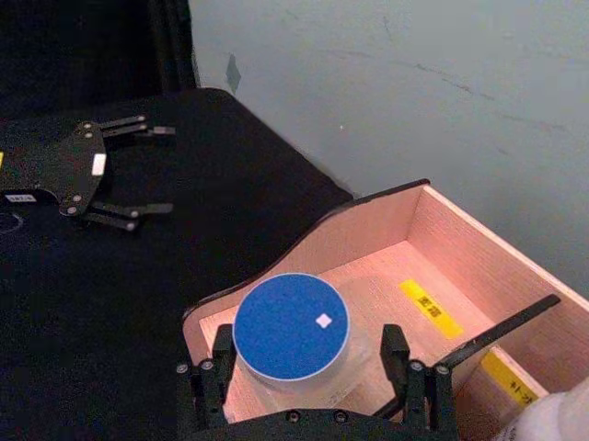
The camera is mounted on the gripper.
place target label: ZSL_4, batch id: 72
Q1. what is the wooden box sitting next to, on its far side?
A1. the pale grey-blue wall

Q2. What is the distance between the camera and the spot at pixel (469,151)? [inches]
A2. 12.3in

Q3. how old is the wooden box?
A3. can't tell from the photo

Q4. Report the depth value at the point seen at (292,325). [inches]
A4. 5.9in

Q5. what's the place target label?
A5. ZSL_4

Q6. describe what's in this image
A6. A gripper holds a round container with a blue top over a light wooden box with yellow labels, with another black gripper on a black surface to the left and a pale wall behind.

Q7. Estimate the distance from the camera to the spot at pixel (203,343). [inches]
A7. 9.6in

